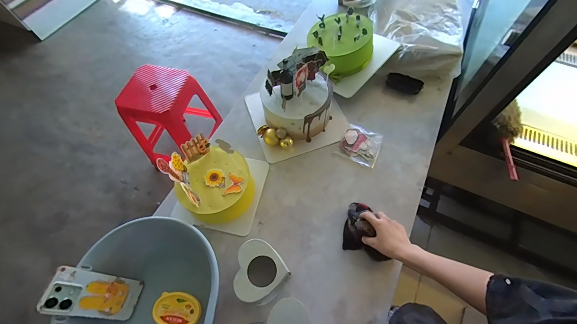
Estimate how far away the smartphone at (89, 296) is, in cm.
51.3
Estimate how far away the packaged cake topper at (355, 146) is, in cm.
72.7
